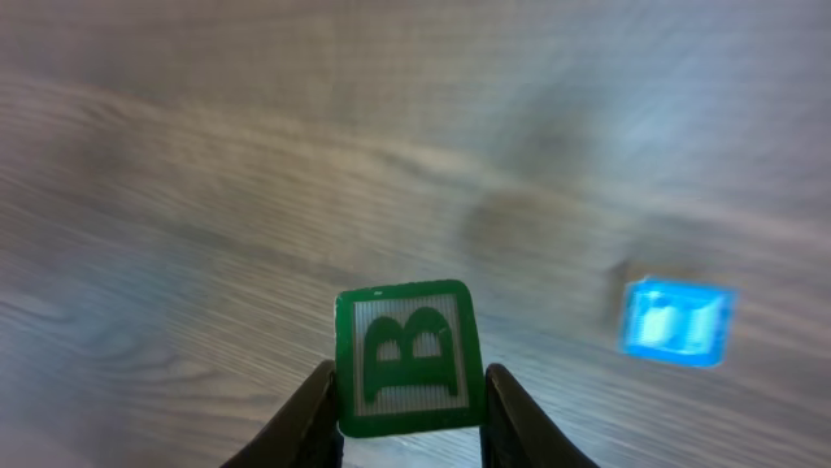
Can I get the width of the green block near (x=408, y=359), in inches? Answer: Just about 1.2 in.
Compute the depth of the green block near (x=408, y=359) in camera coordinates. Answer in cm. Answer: Looks like 8.6 cm.
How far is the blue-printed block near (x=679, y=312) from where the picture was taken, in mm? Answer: That's 154 mm.
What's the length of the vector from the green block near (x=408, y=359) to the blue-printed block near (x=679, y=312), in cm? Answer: Approximately 12.1 cm.
